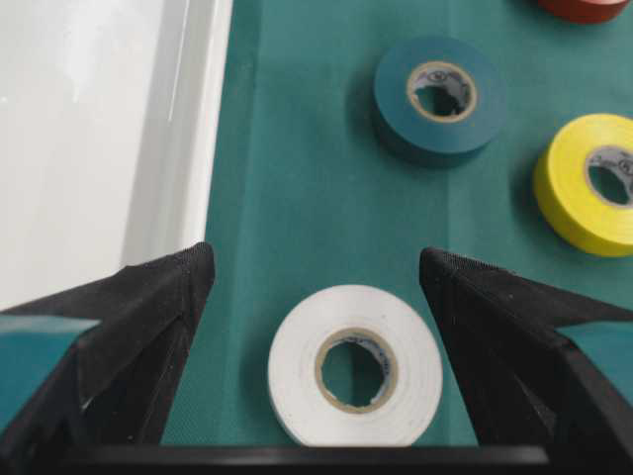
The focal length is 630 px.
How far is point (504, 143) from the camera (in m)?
0.34
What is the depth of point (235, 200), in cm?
31.1
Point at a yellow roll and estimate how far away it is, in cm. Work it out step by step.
Location: (596, 225)
Opposite edges: (583, 117), (583, 249)
Size in the image = 249 - 117 = 132 px
Physical size ≈ 7.1 cm
Distance from the camera = focal length × physical size / size in the image = 630 × 7.1 / 132 = 33.9 cm
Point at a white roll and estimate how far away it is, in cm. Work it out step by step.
Location: (363, 316)
Opposite edges: (268, 365), (440, 365)
Size in the image = 440 - 268 = 172 px
Physical size ≈ 7.5 cm
Distance from the camera = focal length × physical size / size in the image = 630 × 7.5 / 172 = 27.5 cm
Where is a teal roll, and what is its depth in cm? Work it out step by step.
Location: (438, 89)
Opposite edges: (375, 101), (504, 101)
Size in the image = 504 - 375 = 129 px
Physical size ≈ 6.9 cm
Distance from the camera = focal length × physical size / size in the image = 630 × 6.9 / 129 = 33.7 cm
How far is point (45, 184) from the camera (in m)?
0.30
